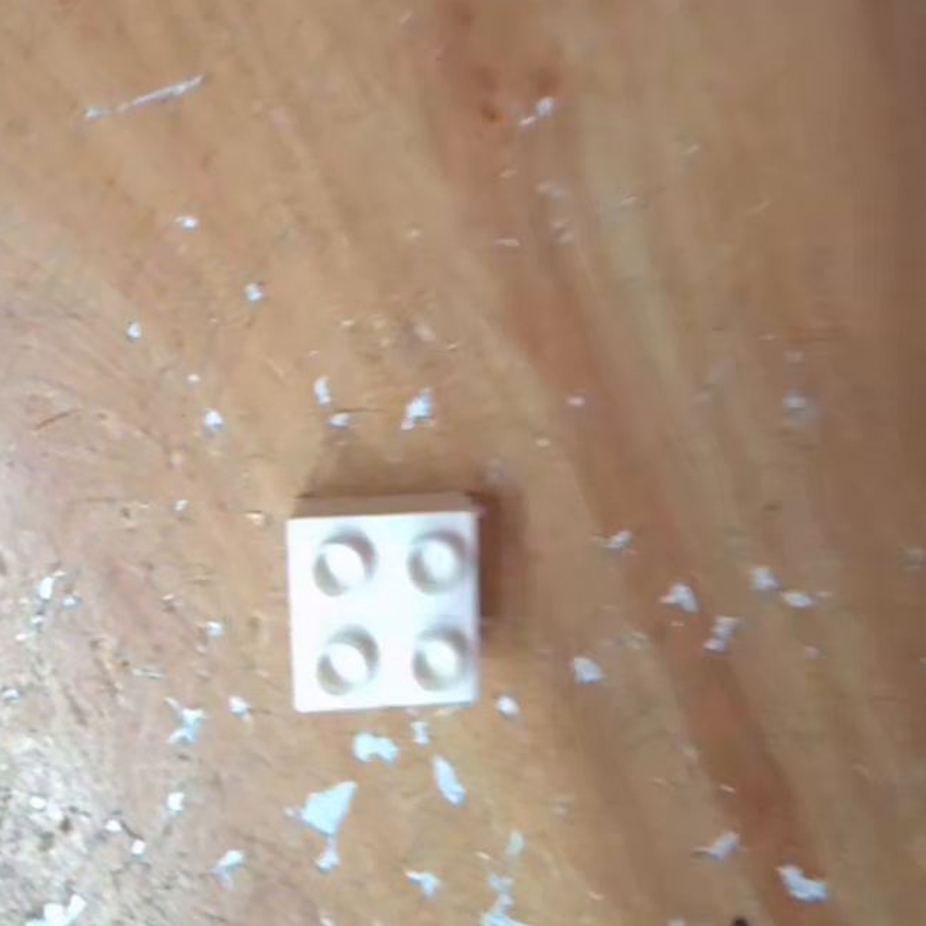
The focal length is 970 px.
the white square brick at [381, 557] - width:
3.2 cm
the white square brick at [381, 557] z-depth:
16.4 cm
